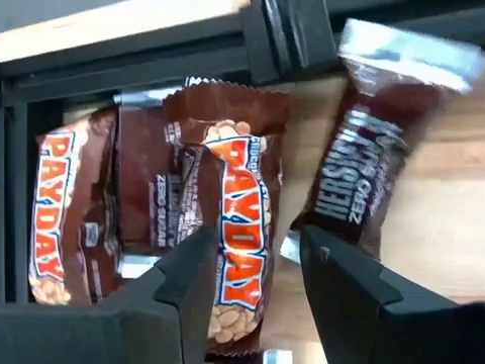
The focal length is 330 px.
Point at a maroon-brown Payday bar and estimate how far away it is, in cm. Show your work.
Location: (74, 241)
Endpoints: (33, 206), (115, 206)
Apparent size = 115 - 33 = 82 px
Physical size: about 3.1 cm
Depth = focal length * physical size / apparent size = 330 * 3.1 / 82 = 12.5 cm
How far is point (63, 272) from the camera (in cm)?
12.2
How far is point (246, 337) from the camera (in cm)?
10.1
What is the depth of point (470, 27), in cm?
9.2
